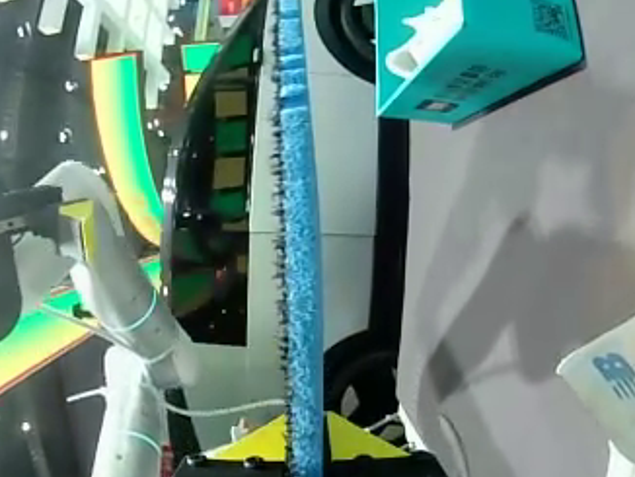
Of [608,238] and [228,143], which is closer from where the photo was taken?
[608,238]

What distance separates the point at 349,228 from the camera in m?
2.572

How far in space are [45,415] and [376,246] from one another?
5.905m

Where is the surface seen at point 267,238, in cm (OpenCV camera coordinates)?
(-30.6, -0.2, 254.2)

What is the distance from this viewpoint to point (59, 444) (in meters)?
5.174

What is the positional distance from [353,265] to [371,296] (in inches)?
9.23

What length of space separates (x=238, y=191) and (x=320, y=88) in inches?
33.30

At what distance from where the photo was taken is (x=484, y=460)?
491 millimetres

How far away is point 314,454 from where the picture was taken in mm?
80

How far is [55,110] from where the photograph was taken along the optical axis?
5434 millimetres

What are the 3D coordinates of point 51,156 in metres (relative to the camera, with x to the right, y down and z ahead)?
(-4.166, -1.365, 5.471)

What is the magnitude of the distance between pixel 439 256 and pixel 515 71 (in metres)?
0.425

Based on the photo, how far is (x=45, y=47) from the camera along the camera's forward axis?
16.493 feet

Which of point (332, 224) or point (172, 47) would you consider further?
point (172, 47)

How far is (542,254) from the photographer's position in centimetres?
41.6

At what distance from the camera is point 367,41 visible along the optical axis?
2.587 meters

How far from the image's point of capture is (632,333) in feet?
0.438

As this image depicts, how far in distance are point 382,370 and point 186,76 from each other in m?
5.618

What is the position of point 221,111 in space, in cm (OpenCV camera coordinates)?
(-61.9, -82.9, 255.3)

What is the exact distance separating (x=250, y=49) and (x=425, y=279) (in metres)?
2.259

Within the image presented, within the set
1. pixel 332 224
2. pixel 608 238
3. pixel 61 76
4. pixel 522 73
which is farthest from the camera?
pixel 61 76

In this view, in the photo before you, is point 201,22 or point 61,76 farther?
point 201,22

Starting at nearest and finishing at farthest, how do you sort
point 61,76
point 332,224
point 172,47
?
point 332,224 < point 61,76 < point 172,47
